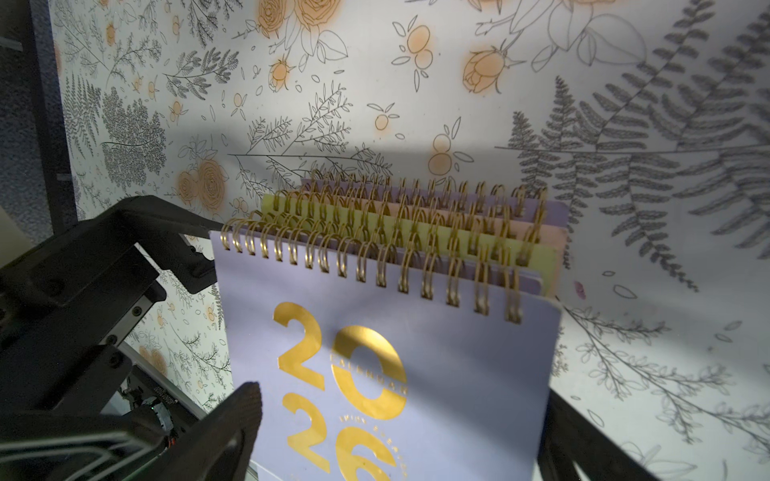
Prompt: Find the left/right offset of the top calendar at pixel (x=438, y=353) relative to the tips of the gripper. Use a full sentence.
Response: Compared with the fingertips, the top calendar at pixel (x=438, y=353) sits off to the side by 1.6 cm right.

Prompt: which way in the cam pic up or down so the jaws face the top calendar at pixel (x=438, y=353)
Use a full sentence.
Response: Seen from the hand camera, aiming at the top calendar at pixel (x=438, y=353) calls for a shift up.

